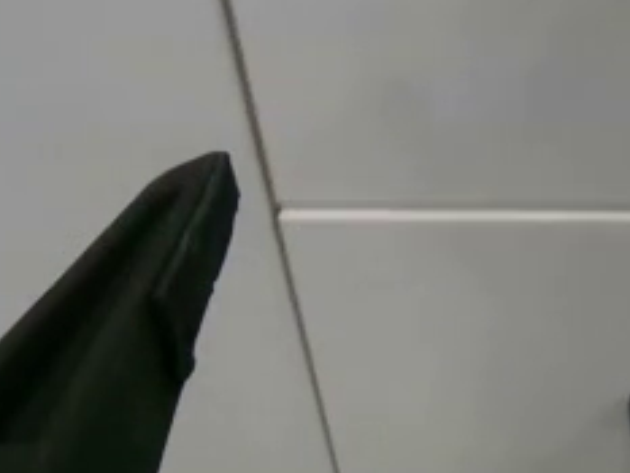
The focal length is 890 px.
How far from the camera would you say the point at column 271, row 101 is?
roughly 0.303 m
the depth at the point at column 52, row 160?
roughly 0.338 m
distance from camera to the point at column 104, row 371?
roughly 0.095 m
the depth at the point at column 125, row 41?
roughly 0.299 m
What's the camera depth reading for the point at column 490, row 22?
roughly 0.268 m
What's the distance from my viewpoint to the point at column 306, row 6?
roughly 0.278 m
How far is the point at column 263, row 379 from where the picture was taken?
roughly 0.401 m
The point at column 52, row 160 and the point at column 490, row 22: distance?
roughly 0.163 m
